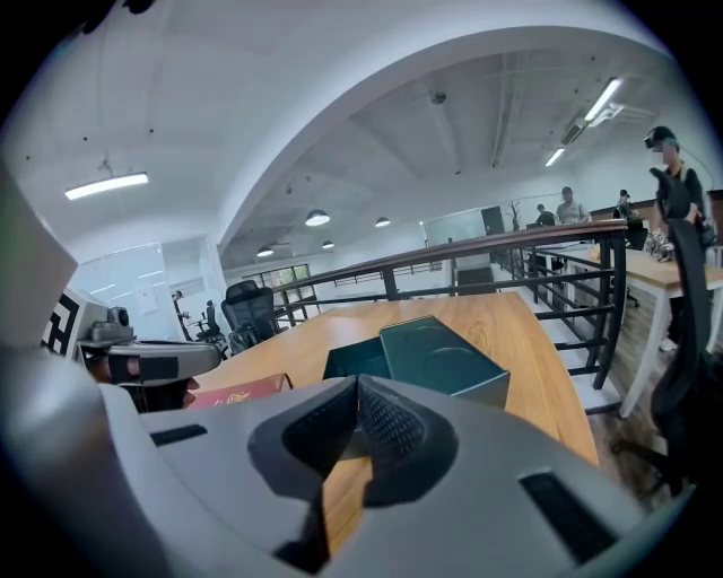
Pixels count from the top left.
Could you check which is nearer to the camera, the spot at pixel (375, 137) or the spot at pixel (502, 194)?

the spot at pixel (375, 137)

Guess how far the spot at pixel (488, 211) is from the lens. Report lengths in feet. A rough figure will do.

~13 ft

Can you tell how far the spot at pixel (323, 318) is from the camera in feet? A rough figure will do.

~3 ft

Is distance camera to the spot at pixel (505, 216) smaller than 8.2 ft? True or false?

false

